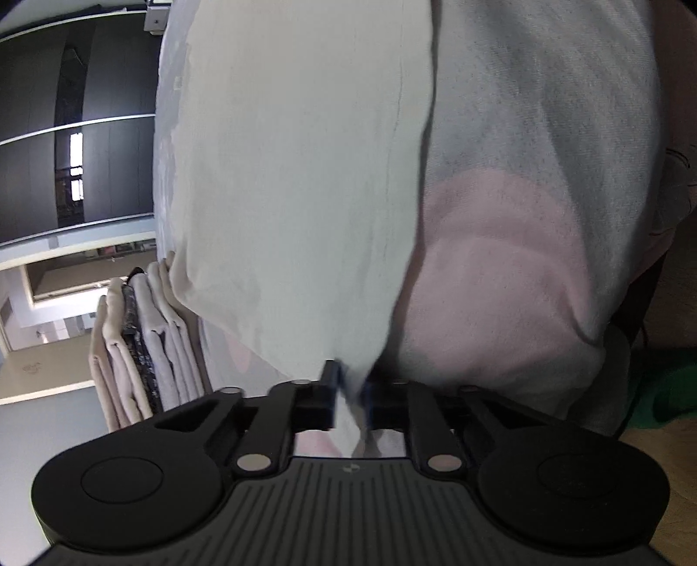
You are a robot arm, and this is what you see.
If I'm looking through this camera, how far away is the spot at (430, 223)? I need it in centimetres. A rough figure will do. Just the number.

10

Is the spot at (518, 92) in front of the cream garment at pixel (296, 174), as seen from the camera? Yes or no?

yes

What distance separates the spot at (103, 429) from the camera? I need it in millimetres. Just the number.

1384

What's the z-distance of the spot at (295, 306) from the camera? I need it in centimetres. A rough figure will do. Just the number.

18

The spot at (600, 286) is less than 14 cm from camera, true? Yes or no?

yes

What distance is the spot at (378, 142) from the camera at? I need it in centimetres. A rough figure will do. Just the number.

11

